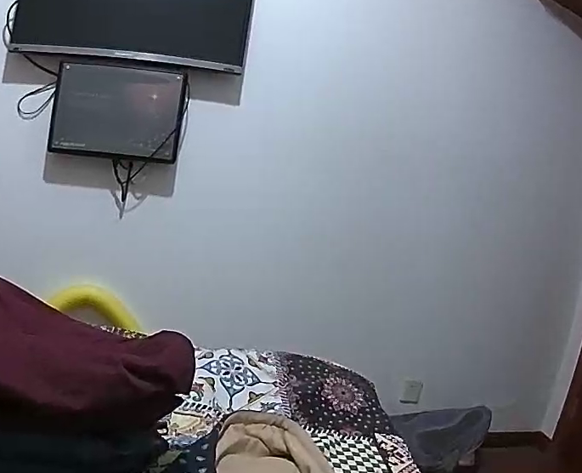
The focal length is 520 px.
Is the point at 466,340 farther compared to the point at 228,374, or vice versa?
the point at 466,340

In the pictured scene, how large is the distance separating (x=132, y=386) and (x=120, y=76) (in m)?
1.227

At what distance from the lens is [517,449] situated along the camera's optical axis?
7.046 feet

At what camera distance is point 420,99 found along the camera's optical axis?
1831 mm

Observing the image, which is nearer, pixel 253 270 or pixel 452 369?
pixel 253 270

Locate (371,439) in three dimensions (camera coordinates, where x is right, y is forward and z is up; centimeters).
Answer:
(15.7, 89.6, -36.3)

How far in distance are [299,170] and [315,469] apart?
1.223m

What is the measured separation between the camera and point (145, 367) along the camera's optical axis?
49.3 centimetres

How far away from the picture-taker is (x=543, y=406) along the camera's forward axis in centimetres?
222.9

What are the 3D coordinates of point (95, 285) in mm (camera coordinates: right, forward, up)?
(-627, 1587, -147)

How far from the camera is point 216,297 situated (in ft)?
5.597

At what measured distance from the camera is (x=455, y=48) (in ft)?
6.078

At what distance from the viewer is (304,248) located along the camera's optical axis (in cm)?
177.3

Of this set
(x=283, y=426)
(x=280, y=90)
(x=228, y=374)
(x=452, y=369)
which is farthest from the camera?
(x=452, y=369)

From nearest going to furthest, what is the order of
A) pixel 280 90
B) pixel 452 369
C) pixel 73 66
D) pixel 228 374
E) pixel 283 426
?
pixel 283 426 → pixel 228 374 → pixel 73 66 → pixel 280 90 → pixel 452 369

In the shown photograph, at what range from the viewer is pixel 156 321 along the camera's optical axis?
165.9 cm

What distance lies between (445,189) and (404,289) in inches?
16.12

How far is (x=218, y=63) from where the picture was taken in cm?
155.6

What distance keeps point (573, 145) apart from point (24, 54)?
219.1 centimetres

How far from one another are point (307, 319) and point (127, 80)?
999 millimetres

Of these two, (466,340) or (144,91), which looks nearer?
(144,91)

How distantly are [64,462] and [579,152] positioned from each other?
234.4 cm

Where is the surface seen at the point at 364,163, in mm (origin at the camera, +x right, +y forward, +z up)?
(256, 1794, 256)
